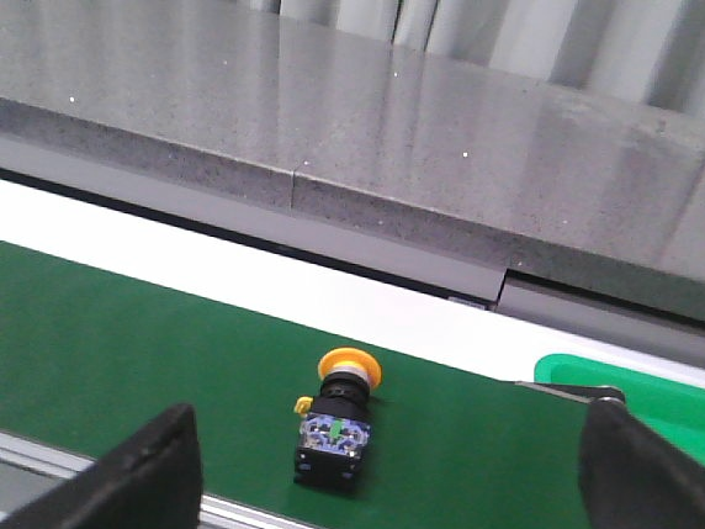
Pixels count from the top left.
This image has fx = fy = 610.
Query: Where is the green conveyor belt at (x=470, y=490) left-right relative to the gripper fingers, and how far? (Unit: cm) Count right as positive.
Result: 4.0
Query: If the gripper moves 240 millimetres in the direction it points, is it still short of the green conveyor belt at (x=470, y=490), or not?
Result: no
